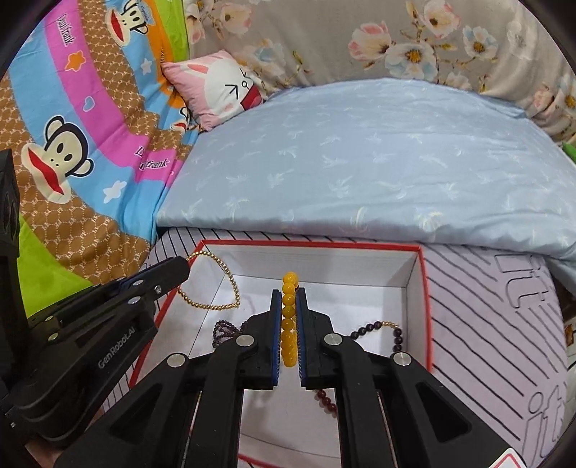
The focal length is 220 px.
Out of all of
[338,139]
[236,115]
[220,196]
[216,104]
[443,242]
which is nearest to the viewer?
[443,242]

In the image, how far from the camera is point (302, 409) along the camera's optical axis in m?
0.155

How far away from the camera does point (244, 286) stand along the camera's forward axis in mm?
264

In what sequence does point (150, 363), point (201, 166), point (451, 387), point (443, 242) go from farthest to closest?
point (201, 166), point (443, 242), point (150, 363), point (451, 387)

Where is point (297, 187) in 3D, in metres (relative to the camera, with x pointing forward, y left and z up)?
(0.319, -0.012, 0.080)

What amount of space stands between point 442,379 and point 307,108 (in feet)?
2.363

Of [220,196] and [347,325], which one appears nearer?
[347,325]

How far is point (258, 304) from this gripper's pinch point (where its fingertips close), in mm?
123

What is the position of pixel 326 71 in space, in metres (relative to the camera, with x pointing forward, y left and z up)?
(0.725, -0.157, 0.715)

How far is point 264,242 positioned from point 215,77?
2.560ft

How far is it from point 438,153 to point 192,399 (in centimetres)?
44.8

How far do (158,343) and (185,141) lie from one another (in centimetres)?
60.0

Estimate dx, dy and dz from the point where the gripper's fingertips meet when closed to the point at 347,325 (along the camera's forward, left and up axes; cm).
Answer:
(7.3, -5.6, -4.5)

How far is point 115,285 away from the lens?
112mm

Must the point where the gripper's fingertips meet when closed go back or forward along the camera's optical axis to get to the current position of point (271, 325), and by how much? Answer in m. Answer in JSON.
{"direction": "back", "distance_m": 0.046}

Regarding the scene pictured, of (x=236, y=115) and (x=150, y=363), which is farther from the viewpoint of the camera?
(x=236, y=115)

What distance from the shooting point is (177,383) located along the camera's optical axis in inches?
1.95

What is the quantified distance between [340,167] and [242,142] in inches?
11.71

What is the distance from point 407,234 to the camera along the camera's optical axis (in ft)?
0.753

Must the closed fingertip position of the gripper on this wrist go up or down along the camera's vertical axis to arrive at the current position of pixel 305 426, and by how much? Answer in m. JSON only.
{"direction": "down", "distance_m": 0.121}

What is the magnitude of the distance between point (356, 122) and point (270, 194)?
0.316 meters

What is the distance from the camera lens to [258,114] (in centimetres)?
67.6

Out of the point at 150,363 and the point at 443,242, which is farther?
the point at 443,242

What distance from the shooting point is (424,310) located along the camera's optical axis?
0.137 meters

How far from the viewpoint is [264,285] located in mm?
258

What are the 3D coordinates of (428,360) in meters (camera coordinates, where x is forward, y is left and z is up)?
(0.108, -0.090, -0.077)

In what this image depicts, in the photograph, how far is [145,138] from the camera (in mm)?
468
